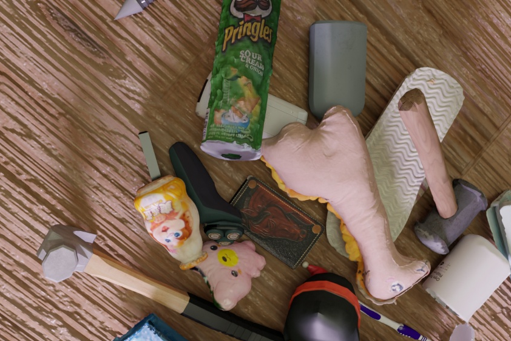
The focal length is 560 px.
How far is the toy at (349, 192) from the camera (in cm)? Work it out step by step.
Edges: (290, 123), (414, 285)
True size across the view ~ 25.6 cm
Size in pixels = sqrt((414 - 290)**2 + (285 - 123)**2) = 204 px
Depth = focal length * true size / size in pixels = 560 * 25.6 / 204 = 70.3 cm
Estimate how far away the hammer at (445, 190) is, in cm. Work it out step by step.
Edges: (398, 103), (470, 222)
True size across the view ~ 16.1 cm
Size in pixels = sqrt((470 - 398)**2 + (222 - 103)**2) = 139 px
Depth = focal length * true size / size in pixels = 560 * 16.1 / 139 = 64.9 cm
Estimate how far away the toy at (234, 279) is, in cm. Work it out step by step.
Edges: (194, 268), (263, 268)
True size across the view ~ 8.7 cm
Size in pixels = 263 - 194 = 69 px
Depth = focal length * true size / size in pixels = 560 * 8.7 / 69 = 70.6 cm
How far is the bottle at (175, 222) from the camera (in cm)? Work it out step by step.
Edges: (152, 180), (196, 266)
True size across the view ~ 11.1 cm
Size in pixels = sqrt((196 - 152)**2 + (266 - 180)**2) = 97 px
Depth = focal length * true size / size in pixels = 560 * 11.1 / 97 = 64.1 cm
